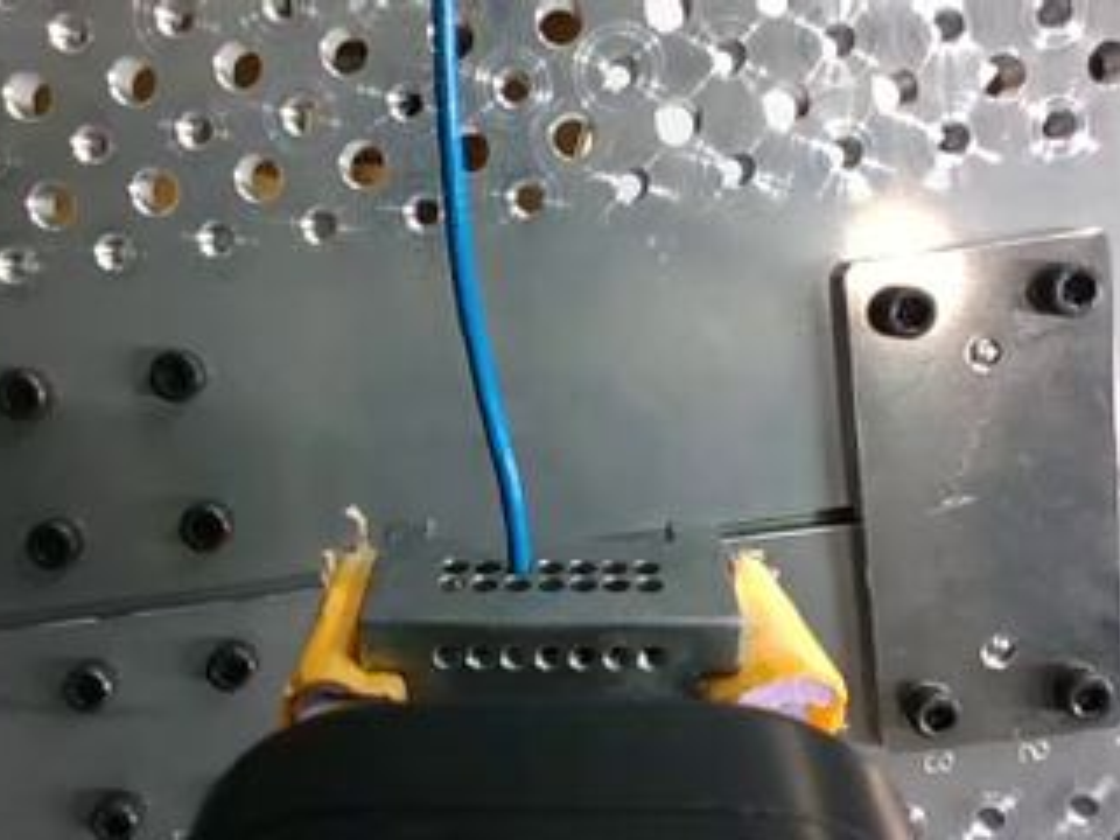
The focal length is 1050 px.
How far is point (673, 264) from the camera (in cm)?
20.4
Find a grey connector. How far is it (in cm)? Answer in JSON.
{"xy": [551, 610], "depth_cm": 11.1}
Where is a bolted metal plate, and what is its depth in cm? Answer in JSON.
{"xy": [974, 488], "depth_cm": 20.8}
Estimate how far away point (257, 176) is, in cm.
20.1
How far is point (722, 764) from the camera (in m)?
0.077
